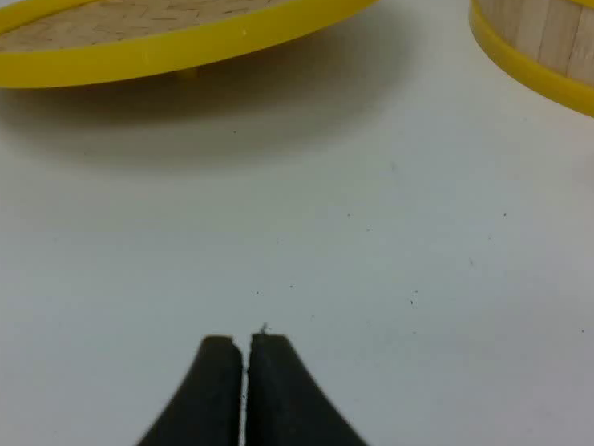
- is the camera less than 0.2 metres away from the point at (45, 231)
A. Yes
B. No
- B. No
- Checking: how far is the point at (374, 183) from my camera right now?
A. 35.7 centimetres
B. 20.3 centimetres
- A. 35.7 centimetres
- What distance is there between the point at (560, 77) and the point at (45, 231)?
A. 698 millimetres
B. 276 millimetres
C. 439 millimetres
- B. 276 millimetres
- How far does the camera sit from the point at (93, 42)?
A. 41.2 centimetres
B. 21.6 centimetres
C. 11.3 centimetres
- A. 41.2 centimetres
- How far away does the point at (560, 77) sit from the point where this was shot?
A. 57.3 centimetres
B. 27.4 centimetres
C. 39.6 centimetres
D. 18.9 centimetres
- C. 39.6 centimetres
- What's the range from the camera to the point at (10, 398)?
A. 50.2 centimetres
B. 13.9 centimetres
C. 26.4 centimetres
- C. 26.4 centimetres
